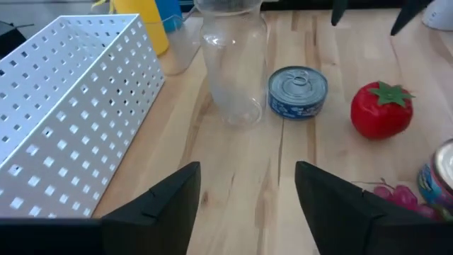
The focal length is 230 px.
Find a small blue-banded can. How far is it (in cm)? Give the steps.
Location: (298, 83)
Edge pixels: (269, 92), (326, 92)
Apparent span = 326 - 269 = 57 px
True span: about 7.8 cm
Depth = focal length * true span / apparent span = 230 * 7.8 / 57 = 31.5 cm
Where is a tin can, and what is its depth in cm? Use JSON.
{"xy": [434, 178], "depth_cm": 22.4}
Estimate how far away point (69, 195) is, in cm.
23.8
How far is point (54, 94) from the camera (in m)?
0.355
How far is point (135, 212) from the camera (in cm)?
6.0
